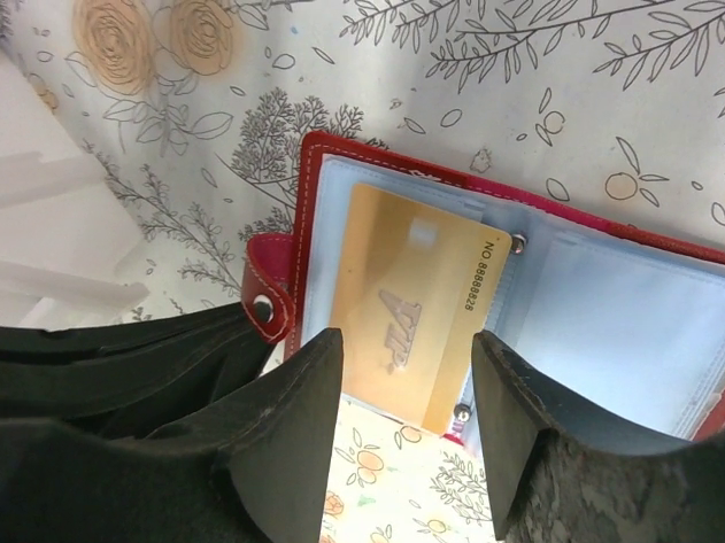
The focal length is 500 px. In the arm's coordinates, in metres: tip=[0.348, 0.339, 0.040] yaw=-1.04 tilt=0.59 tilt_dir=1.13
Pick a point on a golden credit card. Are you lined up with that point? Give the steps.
Golden credit card: pixel (423, 257)
Spot straight below the gripper: (429, 313)
Error right in the image: about -0.001 m
Error up in the image: about 0.019 m
Image right, in the arm's axes = (cos(yaw), sin(yaw)) = (cos(-1.04), sin(-1.04)) = (0.506, -0.862)
Image up, in the arm's axes = (-sin(yaw), cos(yaw)) = (0.862, 0.506)
Move = error right * image right + error up * image up = -0.001 * (0.506, -0.862) + 0.019 * (0.862, 0.506) = (0.016, 0.010) m
New position = tip + move = (0.348, 0.339) + (0.016, 0.010) = (0.364, 0.349) m
Length of the move = sqrt(0.016^2 + 0.010^2) = 0.019 m
Lined up (within 0.02 m)? 0.019 < 0.02, so yes
